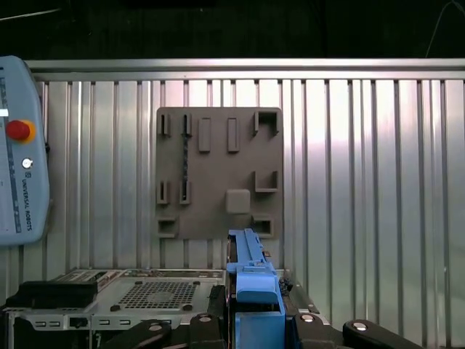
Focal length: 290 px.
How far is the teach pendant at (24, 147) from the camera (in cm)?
45.3
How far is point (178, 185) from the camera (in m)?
0.469
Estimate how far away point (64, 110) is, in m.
0.482
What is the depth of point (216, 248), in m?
0.476
